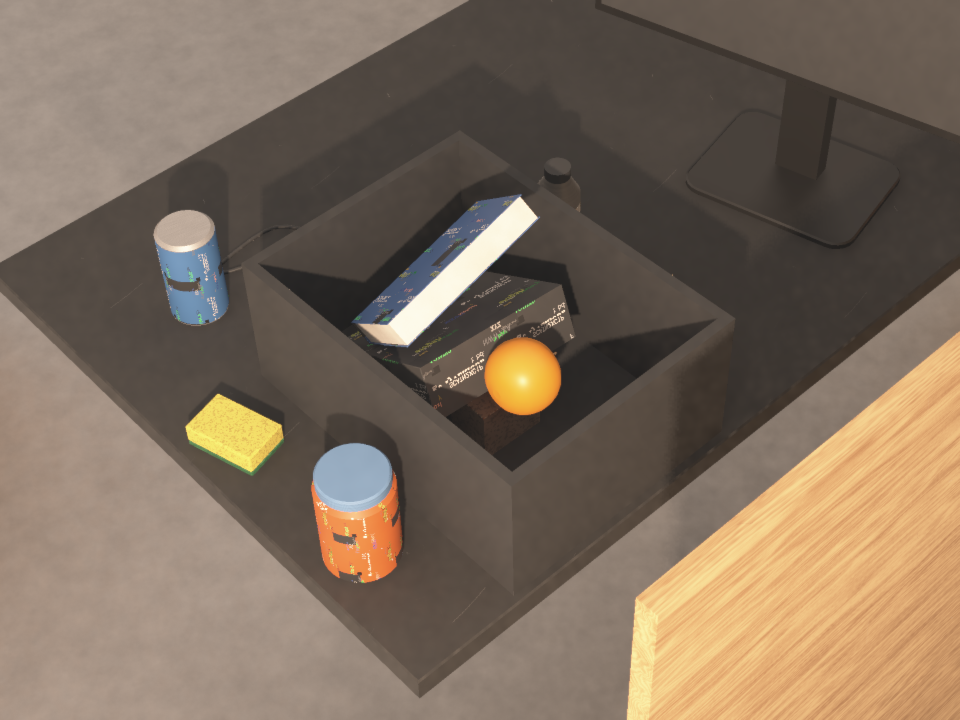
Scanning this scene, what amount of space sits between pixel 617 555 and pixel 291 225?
0.98 metres

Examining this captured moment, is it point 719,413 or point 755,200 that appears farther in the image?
point 755,200

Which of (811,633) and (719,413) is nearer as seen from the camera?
(811,633)

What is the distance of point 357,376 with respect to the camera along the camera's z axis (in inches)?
63.58

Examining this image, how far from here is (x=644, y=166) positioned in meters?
2.03

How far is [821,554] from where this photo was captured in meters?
1.24

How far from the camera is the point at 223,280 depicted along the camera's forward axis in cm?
185.0

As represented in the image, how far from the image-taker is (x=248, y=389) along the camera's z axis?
1.80 meters

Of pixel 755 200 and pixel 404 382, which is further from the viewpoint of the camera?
pixel 755 200

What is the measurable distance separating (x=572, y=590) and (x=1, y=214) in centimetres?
143.6

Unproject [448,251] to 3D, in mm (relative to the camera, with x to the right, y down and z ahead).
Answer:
(-31, -107, 1632)

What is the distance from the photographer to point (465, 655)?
158.4 centimetres

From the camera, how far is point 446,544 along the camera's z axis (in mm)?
1652

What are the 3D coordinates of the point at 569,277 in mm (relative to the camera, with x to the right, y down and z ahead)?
(96, -89, 1786)

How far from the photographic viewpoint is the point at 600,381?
1.79 m

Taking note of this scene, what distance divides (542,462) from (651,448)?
0.600 ft

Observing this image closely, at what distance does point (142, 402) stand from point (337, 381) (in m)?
0.26
